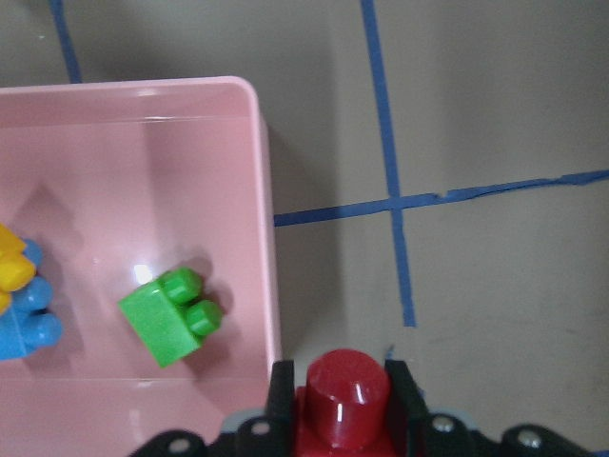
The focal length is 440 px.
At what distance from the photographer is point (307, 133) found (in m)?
0.33

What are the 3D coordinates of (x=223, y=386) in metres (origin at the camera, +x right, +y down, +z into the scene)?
(-0.070, 0.129, 0.352)

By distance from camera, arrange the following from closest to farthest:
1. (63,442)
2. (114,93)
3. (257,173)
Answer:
(257,173), (114,93), (63,442)

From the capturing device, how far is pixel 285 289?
1.134 ft

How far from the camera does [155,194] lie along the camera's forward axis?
340 millimetres

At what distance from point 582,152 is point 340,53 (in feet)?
0.64

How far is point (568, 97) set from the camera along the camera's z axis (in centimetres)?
32.0

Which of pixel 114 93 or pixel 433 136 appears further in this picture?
pixel 433 136

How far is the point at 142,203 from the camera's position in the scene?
13.43 inches

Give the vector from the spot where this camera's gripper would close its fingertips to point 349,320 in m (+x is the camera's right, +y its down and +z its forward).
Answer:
(0.020, 0.015, 0.188)

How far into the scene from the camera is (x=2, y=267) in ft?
0.93

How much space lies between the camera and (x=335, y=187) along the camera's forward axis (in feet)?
1.09

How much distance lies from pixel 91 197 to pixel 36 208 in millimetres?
47

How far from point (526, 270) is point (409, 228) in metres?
0.10

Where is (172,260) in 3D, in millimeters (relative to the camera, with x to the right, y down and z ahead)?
(-108, 27, 345)

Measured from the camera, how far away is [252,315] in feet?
1.14

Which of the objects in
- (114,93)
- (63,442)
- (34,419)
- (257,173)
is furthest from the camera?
(34,419)

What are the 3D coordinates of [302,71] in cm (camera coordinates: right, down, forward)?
(-0.6, -11.3, 32.5)

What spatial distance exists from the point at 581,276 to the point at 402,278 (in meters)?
0.14

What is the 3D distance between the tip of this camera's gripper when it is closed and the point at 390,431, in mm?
41

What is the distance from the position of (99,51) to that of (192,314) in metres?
0.21

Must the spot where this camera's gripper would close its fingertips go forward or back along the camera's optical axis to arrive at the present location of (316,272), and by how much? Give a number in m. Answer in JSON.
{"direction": "forward", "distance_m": 0.184}

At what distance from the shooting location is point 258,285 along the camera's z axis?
0.34m

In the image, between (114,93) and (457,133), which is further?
(457,133)

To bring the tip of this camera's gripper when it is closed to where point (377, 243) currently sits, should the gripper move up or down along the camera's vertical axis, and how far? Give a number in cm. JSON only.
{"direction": "up", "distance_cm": 4.6}

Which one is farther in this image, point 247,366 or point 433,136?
point 247,366

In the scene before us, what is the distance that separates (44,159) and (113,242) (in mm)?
83
